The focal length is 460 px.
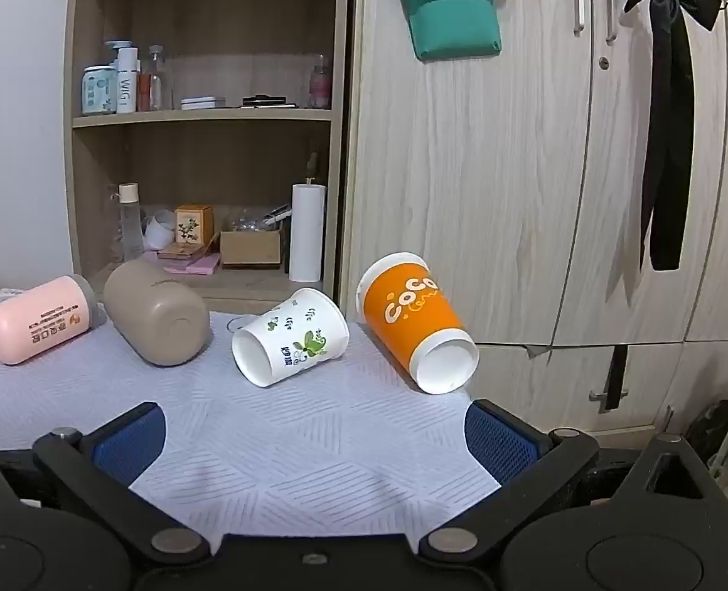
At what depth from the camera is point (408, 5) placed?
580mm

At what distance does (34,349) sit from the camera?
350mm

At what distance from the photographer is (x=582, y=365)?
2.764ft

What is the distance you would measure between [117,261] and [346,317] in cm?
51.2

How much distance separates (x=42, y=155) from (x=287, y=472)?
115.6 centimetres

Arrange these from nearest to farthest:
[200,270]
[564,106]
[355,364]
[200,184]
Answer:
[355,364] < [564,106] < [200,270] < [200,184]

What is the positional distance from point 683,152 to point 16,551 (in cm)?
80.0

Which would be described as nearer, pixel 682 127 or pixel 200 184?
pixel 682 127

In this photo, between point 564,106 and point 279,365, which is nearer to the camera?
point 279,365

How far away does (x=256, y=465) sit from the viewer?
0.29 m

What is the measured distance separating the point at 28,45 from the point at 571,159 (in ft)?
4.25

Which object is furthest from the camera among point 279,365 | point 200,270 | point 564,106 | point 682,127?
point 200,270

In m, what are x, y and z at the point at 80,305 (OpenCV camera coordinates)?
(-0.273, 0.009, 0.392)

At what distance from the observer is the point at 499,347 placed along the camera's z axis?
81.0 centimetres

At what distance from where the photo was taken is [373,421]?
349 mm

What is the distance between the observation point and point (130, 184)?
0.85 m

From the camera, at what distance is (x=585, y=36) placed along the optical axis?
24.17 inches

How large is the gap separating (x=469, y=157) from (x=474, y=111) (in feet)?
0.23

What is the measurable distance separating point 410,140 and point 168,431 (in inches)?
20.88

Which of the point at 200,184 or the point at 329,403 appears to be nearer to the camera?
the point at 329,403

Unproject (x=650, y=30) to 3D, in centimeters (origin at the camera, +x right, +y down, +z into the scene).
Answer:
(52.0, -46.0, 60.8)

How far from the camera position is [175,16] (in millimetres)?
834

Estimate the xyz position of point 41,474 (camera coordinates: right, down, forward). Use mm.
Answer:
(-60, 34, 68)
